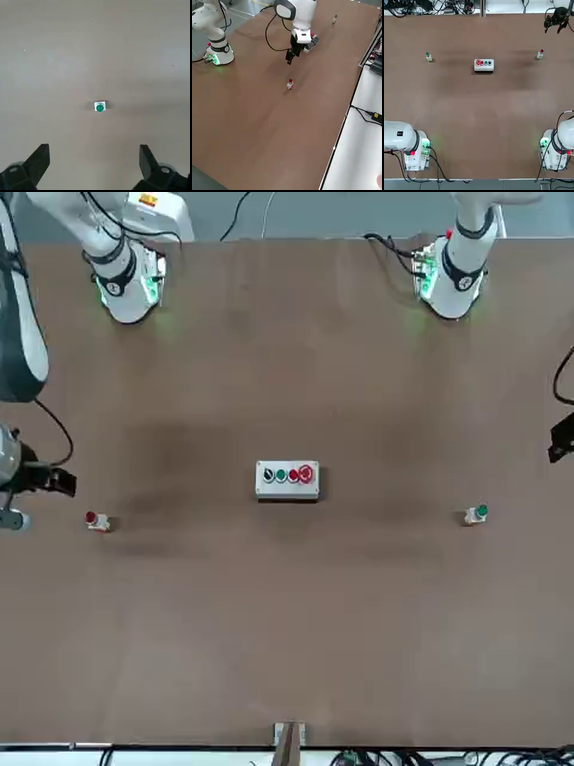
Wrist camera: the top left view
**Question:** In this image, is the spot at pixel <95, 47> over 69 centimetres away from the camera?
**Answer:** no

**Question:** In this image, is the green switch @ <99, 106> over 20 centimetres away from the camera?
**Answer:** yes

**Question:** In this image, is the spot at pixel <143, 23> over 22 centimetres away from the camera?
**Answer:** yes

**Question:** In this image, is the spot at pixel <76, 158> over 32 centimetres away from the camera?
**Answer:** yes

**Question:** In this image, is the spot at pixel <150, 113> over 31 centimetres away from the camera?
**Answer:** yes

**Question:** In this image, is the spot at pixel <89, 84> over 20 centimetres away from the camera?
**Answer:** yes

